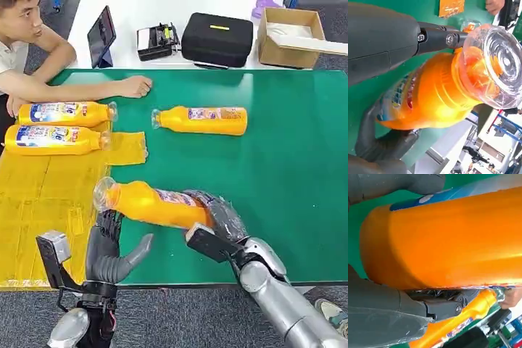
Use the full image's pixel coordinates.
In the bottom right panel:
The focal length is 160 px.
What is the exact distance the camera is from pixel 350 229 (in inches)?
7.61

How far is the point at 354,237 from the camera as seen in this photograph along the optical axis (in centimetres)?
20.2

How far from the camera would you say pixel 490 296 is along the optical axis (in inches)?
17.19

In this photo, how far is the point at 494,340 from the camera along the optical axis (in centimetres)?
216.7

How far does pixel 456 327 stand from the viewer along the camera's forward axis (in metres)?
0.419

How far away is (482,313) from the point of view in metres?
0.428

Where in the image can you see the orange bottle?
(497, 232)

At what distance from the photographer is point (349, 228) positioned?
193 mm

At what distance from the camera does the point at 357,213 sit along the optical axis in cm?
18.5
